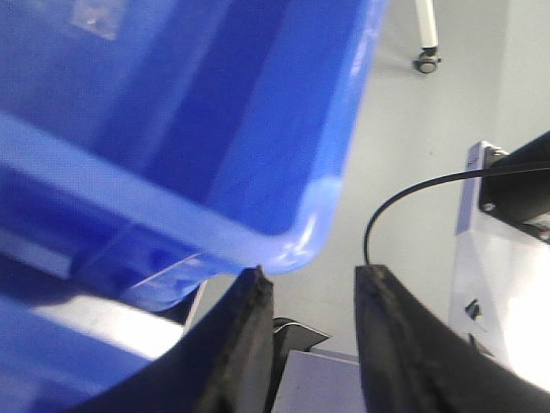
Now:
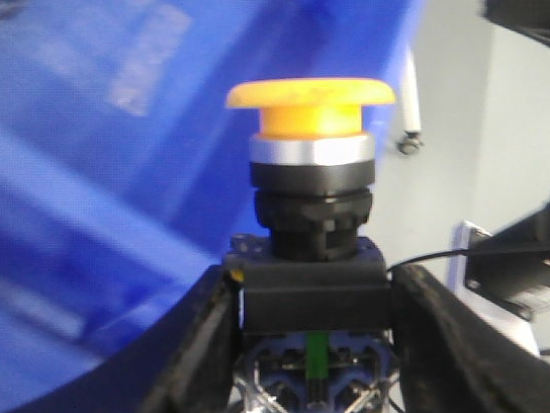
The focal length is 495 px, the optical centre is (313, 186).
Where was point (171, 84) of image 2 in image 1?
[143, 1]
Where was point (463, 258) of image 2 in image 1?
[478, 180]
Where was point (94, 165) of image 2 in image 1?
[62, 97]
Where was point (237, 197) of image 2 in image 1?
[225, 125]
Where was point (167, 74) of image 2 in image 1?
out of view
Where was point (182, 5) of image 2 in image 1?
out of view
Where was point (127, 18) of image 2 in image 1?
out of view
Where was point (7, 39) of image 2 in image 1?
out of view
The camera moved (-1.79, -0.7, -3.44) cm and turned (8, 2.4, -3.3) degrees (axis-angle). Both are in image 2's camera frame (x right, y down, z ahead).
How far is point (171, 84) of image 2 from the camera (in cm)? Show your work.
Match in image 1: (143, 1)
Lens distortion: small
Without the rotation = (143, 1) rotated by (-8, -2.4, 3.3) degrees = (136, 65)
Disparity in x = 136 - 171 = -35 px
Pixels from centre = 136 - 313 = -177 px
Depth = (focal length * move right - pixels from centre * move ahead) / disparity = (495 * (-1.79) - (-177) * (-3.44)) / (-35) = (-886.05 - 608.88) / (-35) = -1494.93 / (-35) = 42.7 cm
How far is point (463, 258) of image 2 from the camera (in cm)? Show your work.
Match in image 1: (478, 180)
Lens distortion: small
Without the rotation = (478, 180) rotated by (-8, -2.4, 3.3) degrees = (455, 258)
Disparity in x = 455 - 463 = -8 px, too small to triangulate
Depth ~ 55.3 cm
